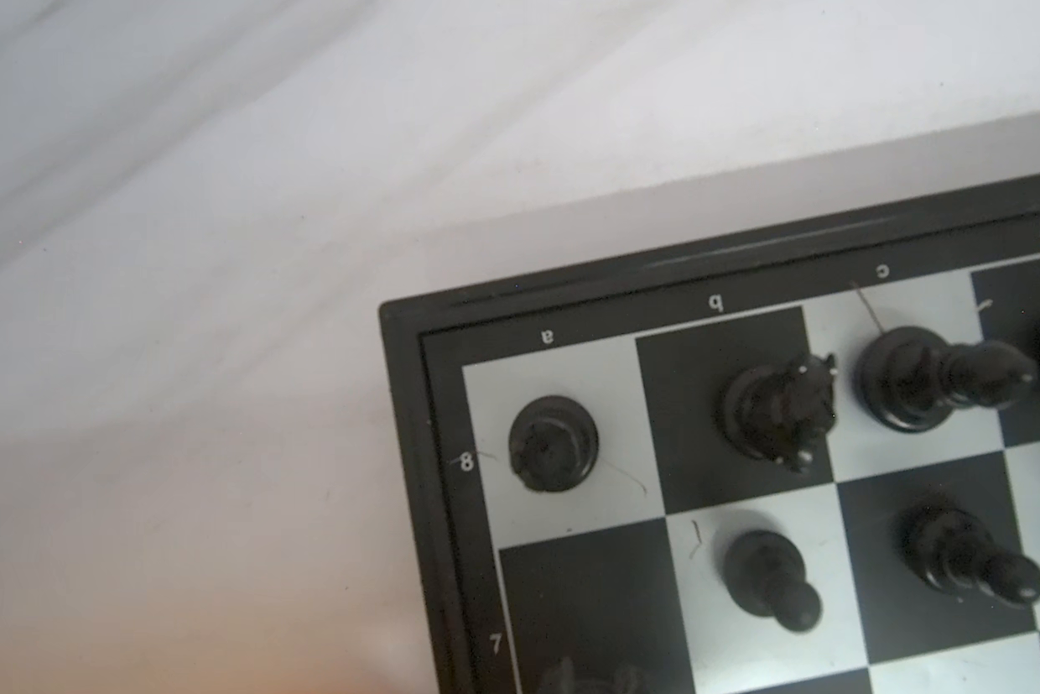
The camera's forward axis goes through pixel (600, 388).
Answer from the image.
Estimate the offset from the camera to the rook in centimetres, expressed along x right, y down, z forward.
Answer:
(-0.9, 1.2, 10.9)
